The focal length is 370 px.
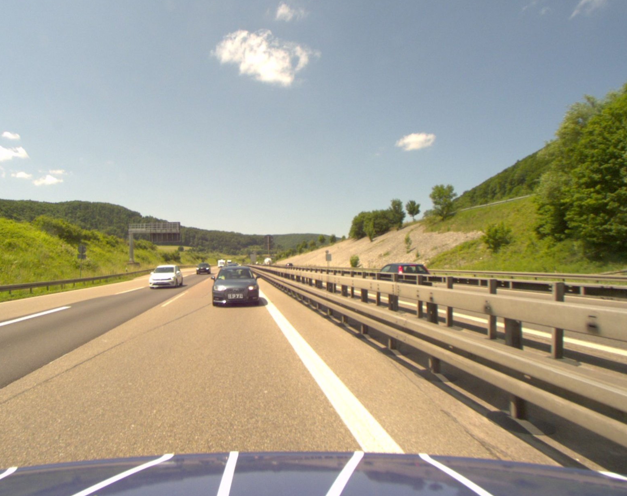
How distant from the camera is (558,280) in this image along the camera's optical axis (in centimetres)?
2602

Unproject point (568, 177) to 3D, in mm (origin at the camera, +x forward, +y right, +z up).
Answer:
(31374, 17295, 4849)

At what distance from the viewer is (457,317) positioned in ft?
13.8

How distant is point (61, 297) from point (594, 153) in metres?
33.3

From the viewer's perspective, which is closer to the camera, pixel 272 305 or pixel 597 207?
pixel 272 305

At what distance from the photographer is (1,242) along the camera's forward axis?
88.4ft

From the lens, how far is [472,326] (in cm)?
393

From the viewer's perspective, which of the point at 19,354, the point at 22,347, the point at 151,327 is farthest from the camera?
the point at 151,327

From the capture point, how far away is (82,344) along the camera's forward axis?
6858 mm

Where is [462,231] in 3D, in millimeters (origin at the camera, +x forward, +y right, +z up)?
(56681, 19088, 2068)

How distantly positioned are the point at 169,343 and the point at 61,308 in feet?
30.5

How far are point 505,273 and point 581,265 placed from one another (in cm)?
426

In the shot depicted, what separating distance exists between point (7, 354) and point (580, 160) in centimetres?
3374

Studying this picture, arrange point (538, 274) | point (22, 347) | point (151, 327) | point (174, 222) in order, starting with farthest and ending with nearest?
1. point (174, 222)
2. point (538, 274)
3. point (151, 327)
4. point (22, 347)

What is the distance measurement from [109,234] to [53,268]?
124ft

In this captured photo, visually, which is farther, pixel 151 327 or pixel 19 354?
pixel 151 327

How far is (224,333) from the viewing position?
27.6 ft

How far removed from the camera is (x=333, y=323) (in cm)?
983

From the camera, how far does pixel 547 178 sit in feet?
109

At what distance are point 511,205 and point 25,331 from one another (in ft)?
182

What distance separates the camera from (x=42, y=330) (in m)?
8.55

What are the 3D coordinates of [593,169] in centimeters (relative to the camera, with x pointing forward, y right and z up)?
(2859, 1713, 486)

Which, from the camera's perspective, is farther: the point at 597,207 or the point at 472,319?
the point at 597,207
